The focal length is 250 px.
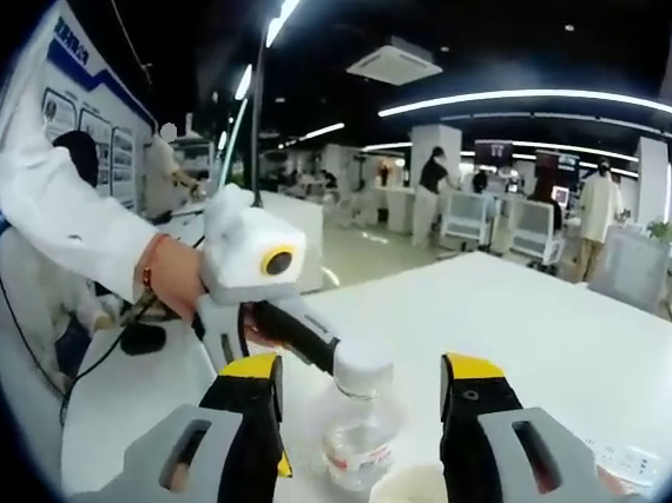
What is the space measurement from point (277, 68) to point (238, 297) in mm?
3895

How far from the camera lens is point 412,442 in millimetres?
201

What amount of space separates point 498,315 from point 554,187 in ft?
9.23

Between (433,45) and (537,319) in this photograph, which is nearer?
(537,319)

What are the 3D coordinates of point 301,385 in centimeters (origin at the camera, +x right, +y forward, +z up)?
(-4.9, 29.4, -17.8)

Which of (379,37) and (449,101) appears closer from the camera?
(379,37)

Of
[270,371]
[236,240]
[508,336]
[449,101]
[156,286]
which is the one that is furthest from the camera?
[449,101]

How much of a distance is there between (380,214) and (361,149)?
1643mm

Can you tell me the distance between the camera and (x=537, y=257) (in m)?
1.71

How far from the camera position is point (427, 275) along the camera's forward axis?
0.65 metres

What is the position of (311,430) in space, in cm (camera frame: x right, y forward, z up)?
(-3.1, 22.4, -19.9)

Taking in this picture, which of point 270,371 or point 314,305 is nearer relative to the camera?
point 270,371

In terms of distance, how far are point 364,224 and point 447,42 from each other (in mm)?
3531

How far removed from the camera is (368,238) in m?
3.87

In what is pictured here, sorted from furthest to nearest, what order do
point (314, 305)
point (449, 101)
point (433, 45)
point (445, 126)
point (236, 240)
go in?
point (445, 126) > point (449, 101) > point (433, 45) > point (314, 305) > point (236, 240)

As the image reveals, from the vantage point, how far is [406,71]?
244.3 centimetres

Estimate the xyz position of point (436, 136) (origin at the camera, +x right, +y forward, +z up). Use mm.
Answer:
(2104, 4564, 2455)

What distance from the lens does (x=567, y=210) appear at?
6.309 ft

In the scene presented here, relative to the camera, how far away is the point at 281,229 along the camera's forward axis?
0.549 feet

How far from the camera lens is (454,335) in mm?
384

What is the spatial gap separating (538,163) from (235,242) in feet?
10.71

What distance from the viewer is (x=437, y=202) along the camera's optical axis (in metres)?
3.07

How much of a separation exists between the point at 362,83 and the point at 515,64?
246.6 cm
